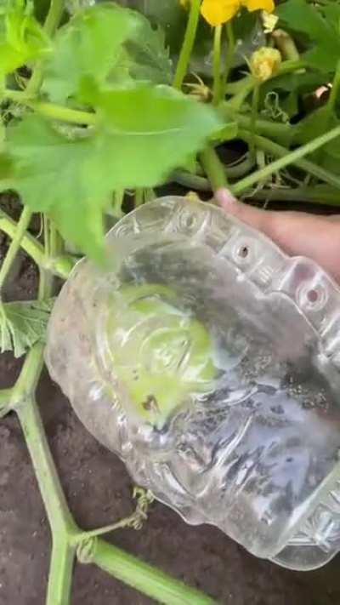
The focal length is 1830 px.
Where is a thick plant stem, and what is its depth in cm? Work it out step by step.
Position in the image: (45, 469)
Endpoints: (38, 373), (64, 533)
Size in pixels = √((64 − 38)² + (533 − 373)²) = 162 px
Real size ≈ 12.9 cm
Distance = focal length × real size / size in pixels = 1830 × 12.9 / 162 = 145.7 cm
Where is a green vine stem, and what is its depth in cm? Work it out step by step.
Position in the image: (52, 109)
Endpoints: (3, 94), (95, 123)
Size in pixels = √((95 − 3)² + (123 − 94)²) = 96 px
Real size ≈ 6.1 cm
Distance = focal length × real size / size in pixels = 1830 × 6.1 / 96 = 116.3 cm
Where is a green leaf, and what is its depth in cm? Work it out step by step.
Position in the image: (150, 132)
Endpoints: (101, 142), (218, 120)
Size in pixels = √((218 − 101)² + (142 − 120)²) = 119 px
Real size ≈ 6.8 cm
Distance = focal length × real size / size in pixels = 1830 × 6.8 / 119 = 104.6 cm
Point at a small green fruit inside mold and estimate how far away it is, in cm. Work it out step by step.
Position in the image: (157, 351)
Endpoints: (142, 284), (171, 412)
Size in pixels = √((171 − 142)² + (412 − 284)²) = 131 px
Real size ≈ 9.6 cm
Distance = focal length × real size / size in pixels = 1830 × 9.6 / 131 = 134.1 cm
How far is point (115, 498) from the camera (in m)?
1.515
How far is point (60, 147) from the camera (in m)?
1.094
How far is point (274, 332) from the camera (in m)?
1.351
